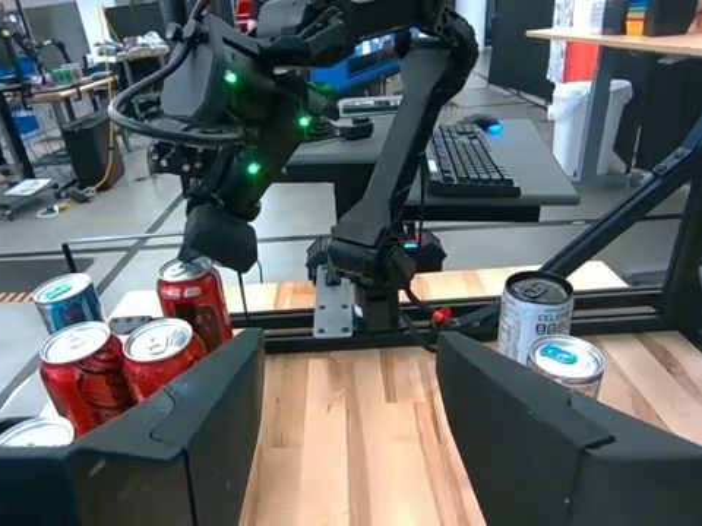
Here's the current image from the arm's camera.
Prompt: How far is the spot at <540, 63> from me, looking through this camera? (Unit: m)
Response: 4.71 metres

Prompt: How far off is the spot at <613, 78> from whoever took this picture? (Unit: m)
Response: 3.23 metres

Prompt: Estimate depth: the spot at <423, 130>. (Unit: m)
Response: 0.55 metres

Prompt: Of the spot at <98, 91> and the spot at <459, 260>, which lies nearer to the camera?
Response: the spot at <459, 260>

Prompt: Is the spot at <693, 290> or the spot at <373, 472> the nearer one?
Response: the spot at <373, 472>

